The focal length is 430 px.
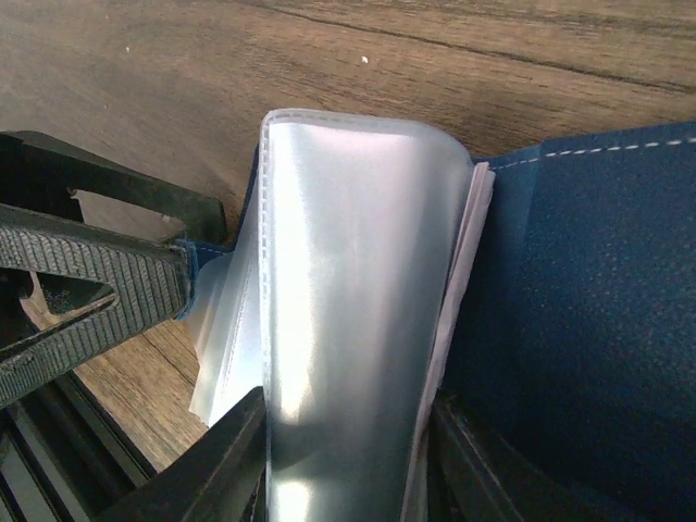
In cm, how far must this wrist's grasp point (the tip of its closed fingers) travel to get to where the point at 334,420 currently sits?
2.4

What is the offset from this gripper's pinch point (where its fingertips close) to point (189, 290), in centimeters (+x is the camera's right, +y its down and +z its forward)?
(-3.9, -2.7, 0.8)

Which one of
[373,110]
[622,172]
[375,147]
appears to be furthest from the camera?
[373,110]

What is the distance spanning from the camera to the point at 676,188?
0.084m

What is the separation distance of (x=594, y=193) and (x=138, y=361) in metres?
0.176

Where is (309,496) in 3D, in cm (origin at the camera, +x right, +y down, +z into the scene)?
(-0.7, 4.2, 7.5)

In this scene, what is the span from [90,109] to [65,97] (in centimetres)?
3.0

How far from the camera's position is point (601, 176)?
91 millimetres

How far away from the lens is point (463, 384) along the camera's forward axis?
10.1cm

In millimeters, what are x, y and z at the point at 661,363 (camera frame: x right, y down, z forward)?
(62, 20, 83)

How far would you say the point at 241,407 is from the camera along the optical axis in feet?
0.242

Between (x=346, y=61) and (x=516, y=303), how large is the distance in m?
0.091

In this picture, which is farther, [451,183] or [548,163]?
[548,163]

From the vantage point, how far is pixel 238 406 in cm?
7.4

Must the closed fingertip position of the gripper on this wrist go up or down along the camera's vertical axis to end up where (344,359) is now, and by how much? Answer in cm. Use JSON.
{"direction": "up", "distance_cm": 1.8}

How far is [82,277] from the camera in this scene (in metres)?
0.094

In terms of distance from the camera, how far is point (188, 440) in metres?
0.159

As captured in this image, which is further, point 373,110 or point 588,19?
point 373,110

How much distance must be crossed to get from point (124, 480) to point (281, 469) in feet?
0.524

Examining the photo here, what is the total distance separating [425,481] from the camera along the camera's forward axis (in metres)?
0.066

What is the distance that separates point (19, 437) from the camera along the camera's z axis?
22.5 cm

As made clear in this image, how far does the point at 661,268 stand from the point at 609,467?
0.041 meters

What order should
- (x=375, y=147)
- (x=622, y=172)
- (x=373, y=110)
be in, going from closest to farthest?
(x=375, y=147) → (x=622, y=172) → (x=373, y=110)

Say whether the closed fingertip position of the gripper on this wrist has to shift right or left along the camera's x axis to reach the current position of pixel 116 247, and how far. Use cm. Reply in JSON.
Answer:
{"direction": "left", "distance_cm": 5.2}

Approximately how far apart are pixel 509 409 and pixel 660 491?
0.097 ft

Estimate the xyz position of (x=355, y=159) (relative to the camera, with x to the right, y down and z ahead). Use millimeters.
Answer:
(2, -17, 69)
